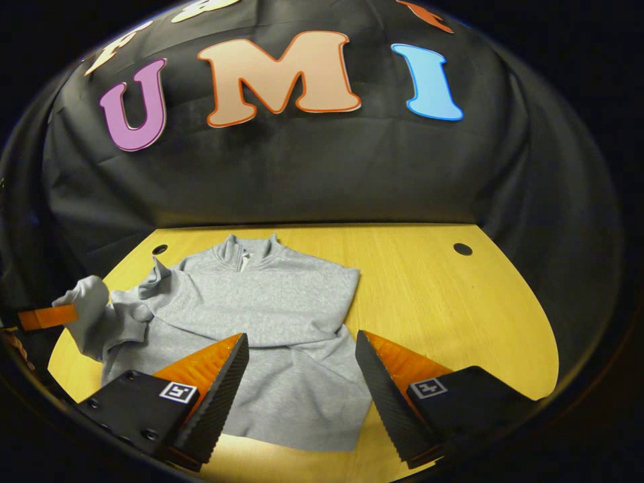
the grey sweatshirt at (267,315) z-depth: 28.6 cm.
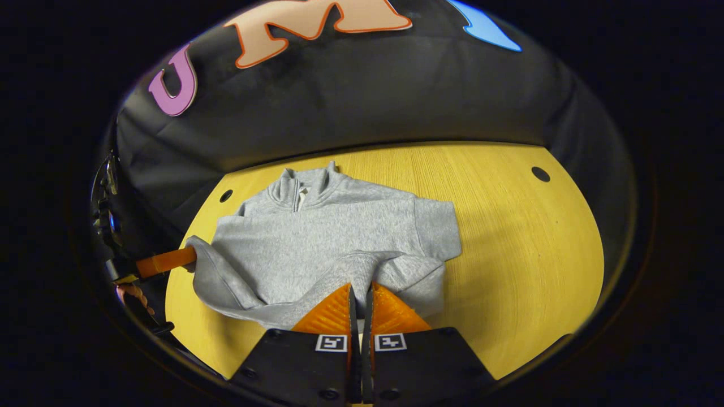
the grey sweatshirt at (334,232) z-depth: 26.1 cm.
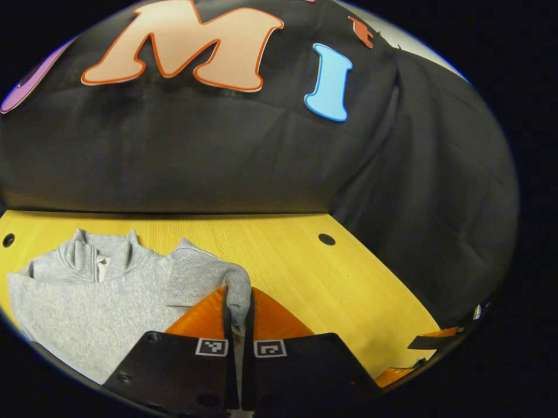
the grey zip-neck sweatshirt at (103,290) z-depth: 14.1 cm.
